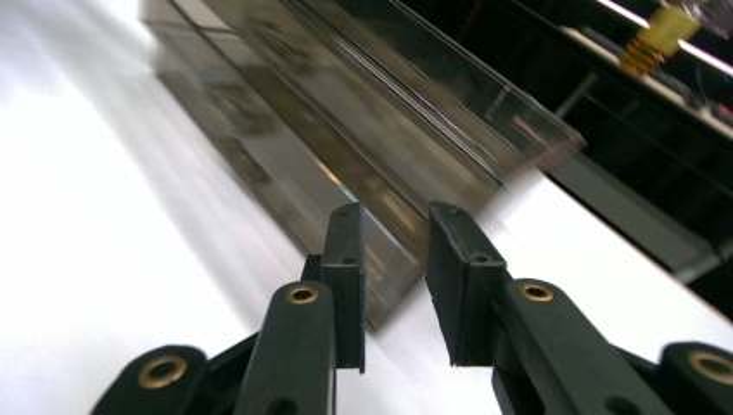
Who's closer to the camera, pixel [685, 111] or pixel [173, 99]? pixel [173, 99]
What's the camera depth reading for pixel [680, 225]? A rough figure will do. 152 cm
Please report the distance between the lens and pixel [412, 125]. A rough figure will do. 14 cm
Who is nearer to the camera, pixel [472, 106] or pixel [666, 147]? pixel [472, 106]
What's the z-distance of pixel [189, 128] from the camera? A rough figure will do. 24 cm
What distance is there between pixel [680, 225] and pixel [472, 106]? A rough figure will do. 176 cm
